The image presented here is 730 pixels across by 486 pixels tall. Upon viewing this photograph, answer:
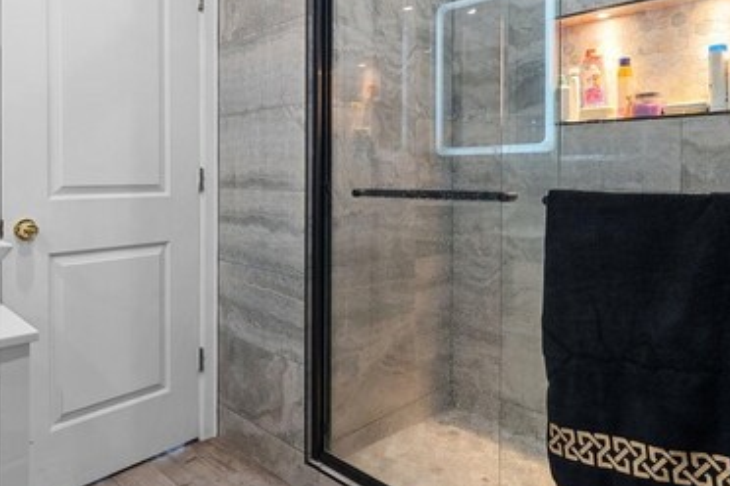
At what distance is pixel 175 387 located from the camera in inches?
83.9

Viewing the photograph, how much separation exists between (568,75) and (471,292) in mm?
905

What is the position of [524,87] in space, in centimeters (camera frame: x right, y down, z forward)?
(43, -43, 151)

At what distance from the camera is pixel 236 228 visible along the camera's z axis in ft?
6.98

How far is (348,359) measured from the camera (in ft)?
6.72

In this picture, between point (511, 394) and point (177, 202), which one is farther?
point (177, 202)

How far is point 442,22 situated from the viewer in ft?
7.19

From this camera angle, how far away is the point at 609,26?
6.58ft

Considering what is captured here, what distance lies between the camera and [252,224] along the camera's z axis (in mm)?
2065

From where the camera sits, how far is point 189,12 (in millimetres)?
2032

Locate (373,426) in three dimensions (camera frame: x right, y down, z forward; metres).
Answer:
(0.02, 0.69, 2.11)

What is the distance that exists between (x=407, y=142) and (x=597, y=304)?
3.95ft

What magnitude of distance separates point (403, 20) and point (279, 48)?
0.53 meters

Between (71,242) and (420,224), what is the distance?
1291 mm

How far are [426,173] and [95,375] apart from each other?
1438mm

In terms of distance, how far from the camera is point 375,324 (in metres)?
2.14

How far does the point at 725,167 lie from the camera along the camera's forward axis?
1.76 meters

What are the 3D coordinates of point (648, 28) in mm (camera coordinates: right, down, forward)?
(972, -750, 1932)

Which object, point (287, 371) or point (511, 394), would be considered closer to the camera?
point (511, 394)

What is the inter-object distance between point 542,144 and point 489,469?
3.73ft

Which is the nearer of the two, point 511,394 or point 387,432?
point 511,394
